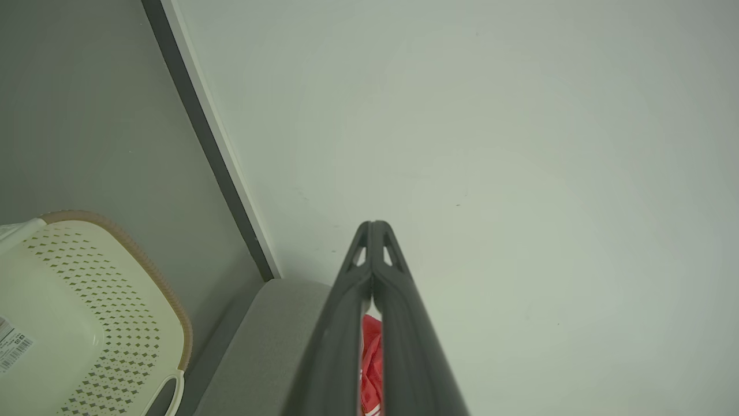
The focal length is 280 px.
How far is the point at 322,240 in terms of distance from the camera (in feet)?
2.408

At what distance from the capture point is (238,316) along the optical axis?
72.5 cm

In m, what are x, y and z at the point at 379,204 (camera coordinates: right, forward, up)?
(0.019, 0.660, 0.036)

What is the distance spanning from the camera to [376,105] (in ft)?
1.810

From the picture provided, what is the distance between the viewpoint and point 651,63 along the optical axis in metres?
0.395

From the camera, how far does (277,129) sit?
58.1 centimetres

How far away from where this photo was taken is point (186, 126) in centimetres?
61.5

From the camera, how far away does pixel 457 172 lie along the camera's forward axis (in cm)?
60.0

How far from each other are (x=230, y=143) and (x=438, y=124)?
0.447 meters

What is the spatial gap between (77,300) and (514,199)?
0.741m

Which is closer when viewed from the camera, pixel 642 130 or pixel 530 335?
pixel 642 130

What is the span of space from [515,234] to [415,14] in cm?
47.3

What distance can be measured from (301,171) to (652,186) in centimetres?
69.2

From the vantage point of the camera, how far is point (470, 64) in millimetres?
502

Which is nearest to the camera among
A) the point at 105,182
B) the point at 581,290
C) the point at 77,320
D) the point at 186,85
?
the point at 77,320

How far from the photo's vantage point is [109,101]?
0.451m

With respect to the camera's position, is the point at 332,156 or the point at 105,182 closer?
the point at 105,182

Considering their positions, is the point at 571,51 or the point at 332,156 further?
the point at 332,156

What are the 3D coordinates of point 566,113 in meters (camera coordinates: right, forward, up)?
(0.335, 0.470, 0.184)

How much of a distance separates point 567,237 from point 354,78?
55.1 centimetres

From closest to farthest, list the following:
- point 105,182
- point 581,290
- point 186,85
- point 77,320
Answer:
point 77,320
point 105,182
point 186,85
point 581,290

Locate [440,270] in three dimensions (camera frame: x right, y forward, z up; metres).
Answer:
(0.174, 0.707, -0.129)

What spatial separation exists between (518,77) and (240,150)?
57.3 centimetres
